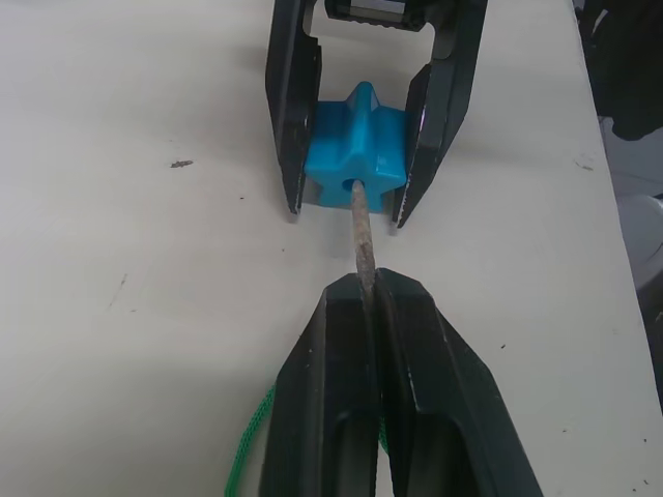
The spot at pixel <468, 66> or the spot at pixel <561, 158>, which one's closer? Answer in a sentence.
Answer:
Of the spot at pixel <468, 66> and the spot at pixel <561, 158>, the one nearer the lens is the spot at pixel <468, 66>.
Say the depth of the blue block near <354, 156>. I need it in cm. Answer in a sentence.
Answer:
Seen from the camera, the blue block near <354, 156> lies at a depth of 11.9 cm.
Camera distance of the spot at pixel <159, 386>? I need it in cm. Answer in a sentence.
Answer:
From the viewpoint of this photo, the spot at pixel <159, 386> is 10.8 cm away.
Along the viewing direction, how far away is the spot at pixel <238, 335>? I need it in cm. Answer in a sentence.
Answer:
In camera coordinates, the spot at pixel <238, 335> has a depth of 11.7 cm.
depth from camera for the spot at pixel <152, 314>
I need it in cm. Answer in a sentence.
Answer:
The distance from the camera to the spot at pixel <152, 314> is 11.7 cm.
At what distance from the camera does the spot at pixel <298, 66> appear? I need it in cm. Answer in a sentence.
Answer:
The range from the camera to the spot at pixel <298, 66> is 11.9 cm.
